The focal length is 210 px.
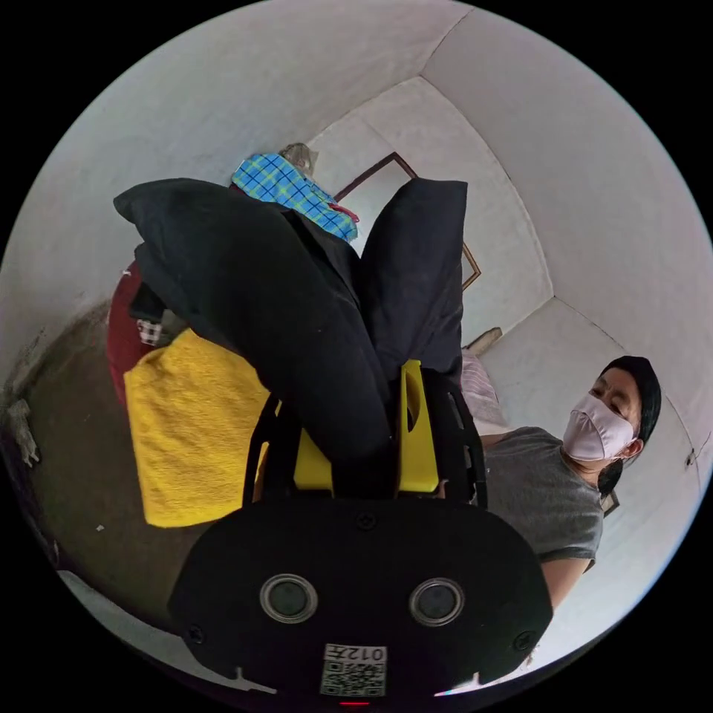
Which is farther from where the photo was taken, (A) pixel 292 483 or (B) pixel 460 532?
(A) pixel 292 483

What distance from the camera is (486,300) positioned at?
8.010 ft

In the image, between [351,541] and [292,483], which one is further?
[292,483]

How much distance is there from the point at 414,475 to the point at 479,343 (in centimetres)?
329.2

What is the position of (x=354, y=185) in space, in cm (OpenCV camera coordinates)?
(-5.0, -169.2, 156.9)

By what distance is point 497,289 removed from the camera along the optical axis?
2349mm

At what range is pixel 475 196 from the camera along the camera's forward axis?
65.33 inches

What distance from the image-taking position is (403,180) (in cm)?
156.9

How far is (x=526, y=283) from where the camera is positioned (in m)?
2.280

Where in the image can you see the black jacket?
(298, 298)

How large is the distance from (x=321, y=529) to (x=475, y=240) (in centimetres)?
277.9

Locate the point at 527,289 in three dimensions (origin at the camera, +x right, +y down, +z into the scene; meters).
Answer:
(2.431, -1.066, 2.332)

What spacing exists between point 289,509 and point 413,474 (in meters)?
0.042

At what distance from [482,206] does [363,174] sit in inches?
53.94

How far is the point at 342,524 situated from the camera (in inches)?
1.80

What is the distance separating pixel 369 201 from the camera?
1.680m

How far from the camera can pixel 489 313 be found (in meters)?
2.569
